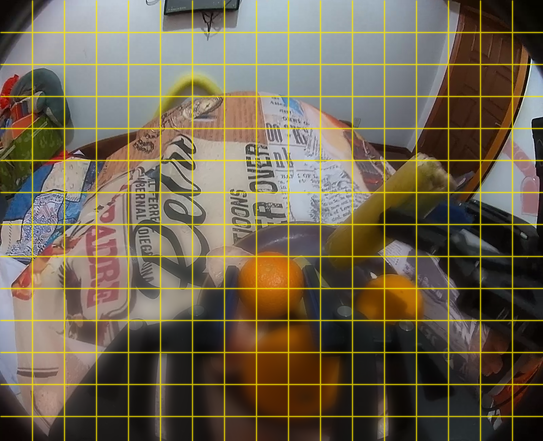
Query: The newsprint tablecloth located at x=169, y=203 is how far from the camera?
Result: Close to 244 millimetres.
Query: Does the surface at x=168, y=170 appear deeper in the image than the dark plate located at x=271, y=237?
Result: Yes.
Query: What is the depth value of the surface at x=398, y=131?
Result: 1699 millimetres or so.
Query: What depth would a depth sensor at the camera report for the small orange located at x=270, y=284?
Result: The small orange located at x=270, y=284 sits about 97 millimetres away.
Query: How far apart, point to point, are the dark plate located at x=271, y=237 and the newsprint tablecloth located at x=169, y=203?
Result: It's about 143 millimetres.
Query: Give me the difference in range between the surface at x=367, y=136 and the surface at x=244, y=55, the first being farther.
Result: About 740 millimetres.
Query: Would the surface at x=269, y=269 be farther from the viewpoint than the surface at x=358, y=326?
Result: Yes.
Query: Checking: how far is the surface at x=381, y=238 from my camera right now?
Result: Estimated at 121 millimetres.
